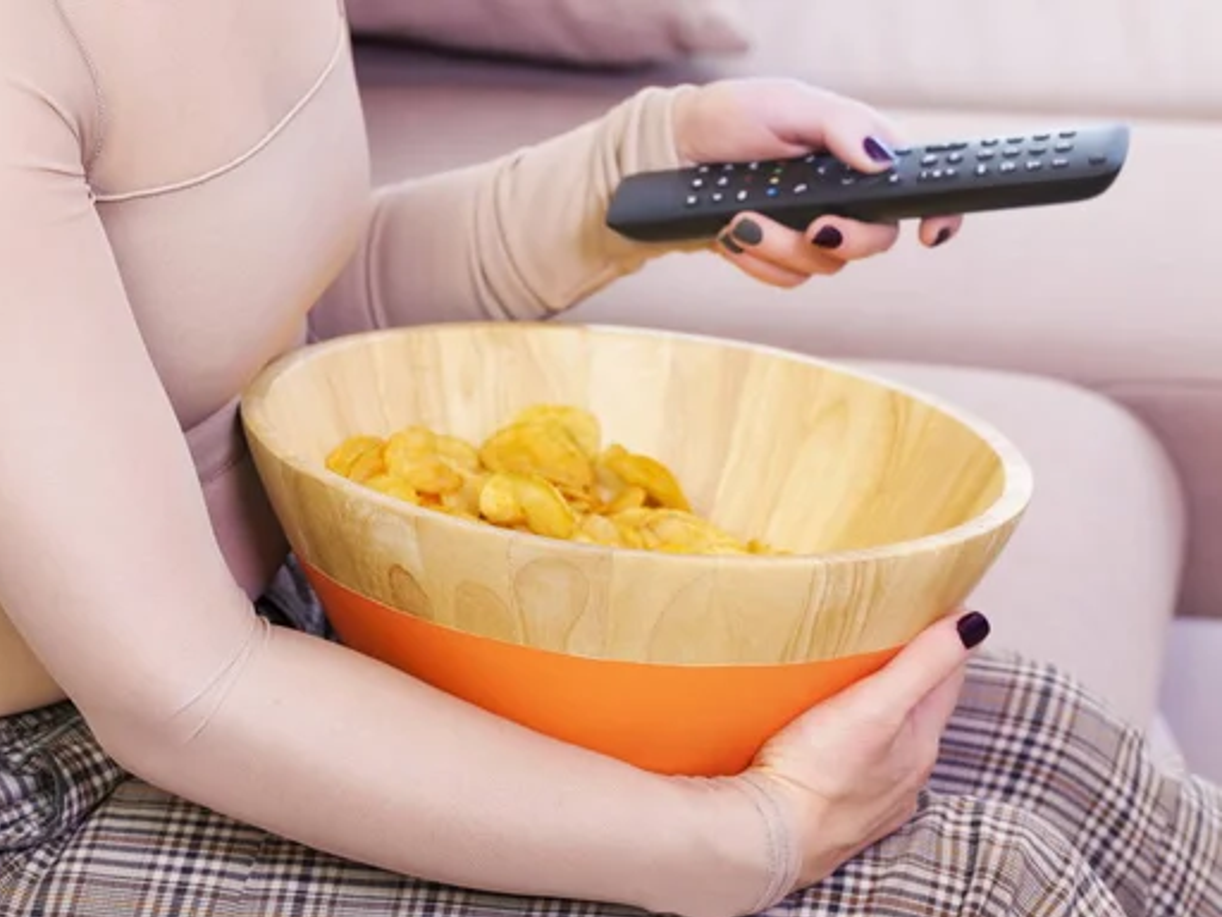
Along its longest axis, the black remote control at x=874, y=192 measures 7.7 in.
